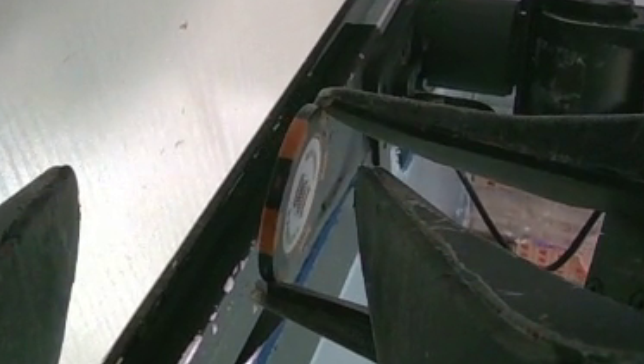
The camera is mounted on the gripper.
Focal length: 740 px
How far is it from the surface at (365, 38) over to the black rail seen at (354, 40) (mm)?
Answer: 11
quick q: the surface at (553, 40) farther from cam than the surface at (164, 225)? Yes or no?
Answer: Yes
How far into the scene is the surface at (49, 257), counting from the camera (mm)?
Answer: 117
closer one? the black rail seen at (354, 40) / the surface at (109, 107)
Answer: surface at (109, 107)
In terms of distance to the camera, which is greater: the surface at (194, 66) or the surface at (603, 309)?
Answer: surface at (194, 66)
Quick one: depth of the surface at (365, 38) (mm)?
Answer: 404
